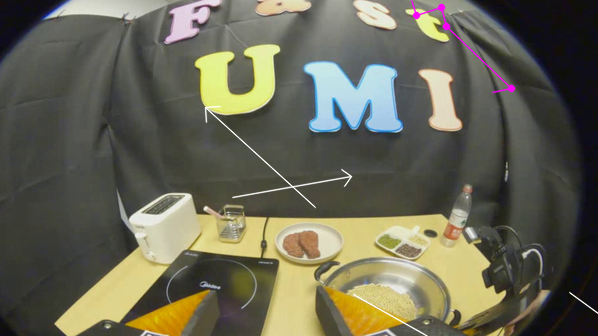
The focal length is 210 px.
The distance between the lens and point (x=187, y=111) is 29.7 inches.
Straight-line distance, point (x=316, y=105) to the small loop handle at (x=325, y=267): 24.4 inches.
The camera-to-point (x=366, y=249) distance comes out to 24.0 inches.
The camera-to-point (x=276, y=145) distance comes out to 31.1 inches.
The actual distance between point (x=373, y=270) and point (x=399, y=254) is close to 6.5 inches.
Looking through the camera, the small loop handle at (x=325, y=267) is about 16.1 inches away.
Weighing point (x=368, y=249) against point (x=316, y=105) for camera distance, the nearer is point (x=368, y=249).
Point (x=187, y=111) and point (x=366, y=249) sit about 35.4 inches from each other.
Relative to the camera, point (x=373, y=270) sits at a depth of 17.2 inches.
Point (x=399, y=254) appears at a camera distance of 21.4 inches.
